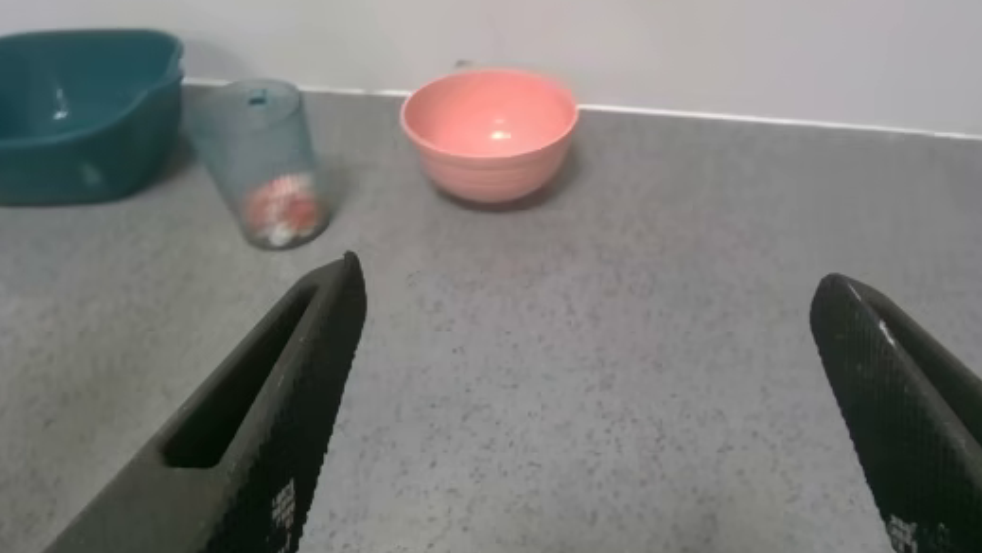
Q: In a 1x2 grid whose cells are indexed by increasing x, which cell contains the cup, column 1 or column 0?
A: column 0
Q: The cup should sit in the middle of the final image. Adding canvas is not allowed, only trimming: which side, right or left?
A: right
